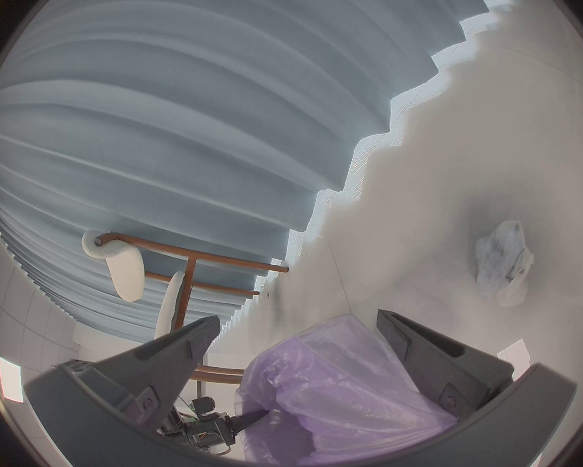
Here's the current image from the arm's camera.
Query: depth of the spot at pixel (x=199, y=238)
A) 1020 mm
B) 591 mm
Result: B
Query: How far is the spot at pixel (x=266, y=236) from me, looking through this camera?
A) 716 mm
B) 331 mm
Result: A
Query: Of the spot at pixel (x=235, y=339) and the spot at pixel (x=389, y=144), which has the smaller depth?
A) the spot at pixel (x=235, y=339)
B) the spot at pixel (x=389, y=144)
Result: B
Query: how far away is the spot at pixel (x=298, y=207) from the camera in this shot
A) 634 mm
B) 372 mm
Result: A
Query: Find the depth of the spot at pixel (x=390, y=147).
A) 607 mm
B) 432 mm
Result: B
